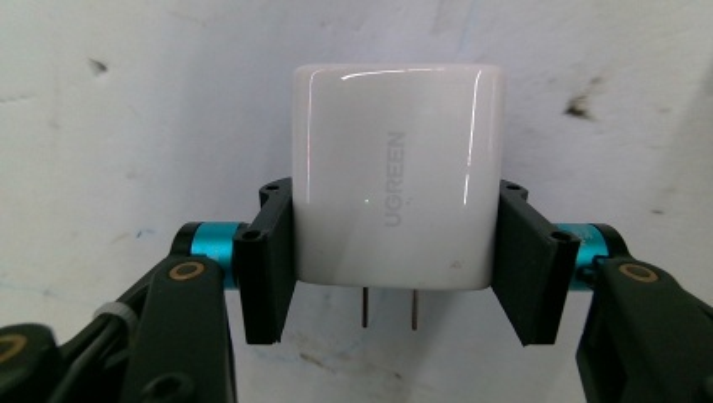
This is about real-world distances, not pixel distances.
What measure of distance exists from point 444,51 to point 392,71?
0.043 m

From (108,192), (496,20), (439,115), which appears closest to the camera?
(439,115)

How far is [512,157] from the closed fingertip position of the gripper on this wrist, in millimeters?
45

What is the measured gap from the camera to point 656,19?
0.340 ft

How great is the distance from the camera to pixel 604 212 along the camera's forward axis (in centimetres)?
11.6

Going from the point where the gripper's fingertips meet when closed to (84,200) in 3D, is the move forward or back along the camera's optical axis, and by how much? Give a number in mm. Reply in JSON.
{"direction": "forward", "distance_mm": 18}

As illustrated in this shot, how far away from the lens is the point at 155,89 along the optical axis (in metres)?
0.121

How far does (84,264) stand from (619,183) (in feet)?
0.623

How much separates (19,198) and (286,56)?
4.48 inches

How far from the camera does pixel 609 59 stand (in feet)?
0.351

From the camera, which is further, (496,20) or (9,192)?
(9,192)

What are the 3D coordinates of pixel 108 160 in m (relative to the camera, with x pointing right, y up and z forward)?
(-0.087, 0.015, 0.128)

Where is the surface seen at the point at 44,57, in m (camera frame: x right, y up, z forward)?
(-0.105, 0.048, 0.122)

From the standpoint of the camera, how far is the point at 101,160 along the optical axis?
128 millimetres

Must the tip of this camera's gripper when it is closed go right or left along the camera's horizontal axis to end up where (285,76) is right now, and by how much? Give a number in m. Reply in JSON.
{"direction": "left", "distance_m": 0.032}

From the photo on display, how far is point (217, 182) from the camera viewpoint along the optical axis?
12.6 cm

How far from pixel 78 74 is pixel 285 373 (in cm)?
12.9

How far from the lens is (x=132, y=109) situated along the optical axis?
0.403 ft

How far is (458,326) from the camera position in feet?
0.425

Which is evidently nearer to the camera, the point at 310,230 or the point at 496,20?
the point at 310,230

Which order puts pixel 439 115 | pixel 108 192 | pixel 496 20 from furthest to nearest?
pixel 108 192, pixel 496 20, pixel 439 115

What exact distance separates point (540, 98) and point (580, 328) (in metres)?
0.076

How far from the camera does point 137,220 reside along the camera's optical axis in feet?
0.432

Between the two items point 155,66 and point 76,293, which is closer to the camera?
point 155,66

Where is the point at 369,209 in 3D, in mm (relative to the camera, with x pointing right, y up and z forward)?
(3, -2, 80)

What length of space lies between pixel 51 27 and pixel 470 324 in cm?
17.3

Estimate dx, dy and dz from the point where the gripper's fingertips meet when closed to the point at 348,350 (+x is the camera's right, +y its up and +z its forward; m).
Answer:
(-0.012, -0.048, 0.022)
